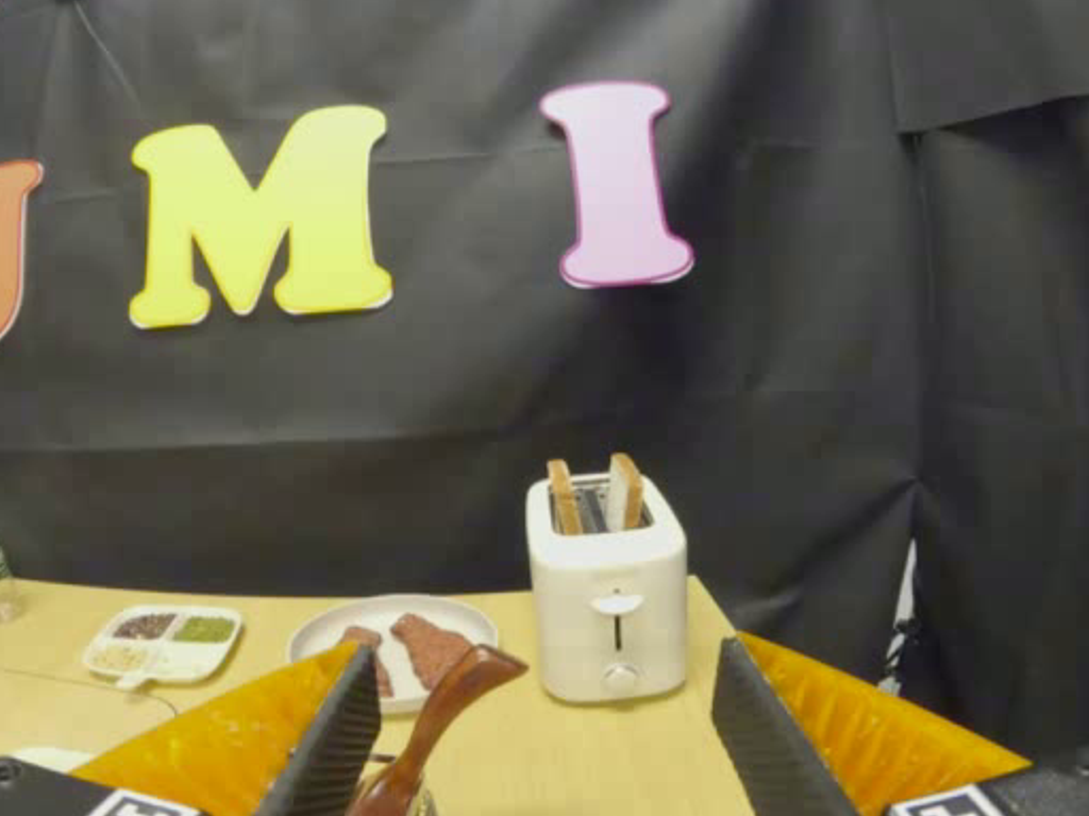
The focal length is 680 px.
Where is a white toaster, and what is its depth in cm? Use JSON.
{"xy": [602, 572], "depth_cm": 50.4}
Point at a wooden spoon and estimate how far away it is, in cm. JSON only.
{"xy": [490, 668], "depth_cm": 32.6}
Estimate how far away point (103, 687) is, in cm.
51.0
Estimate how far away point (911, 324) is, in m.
0.886
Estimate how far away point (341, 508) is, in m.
0.841
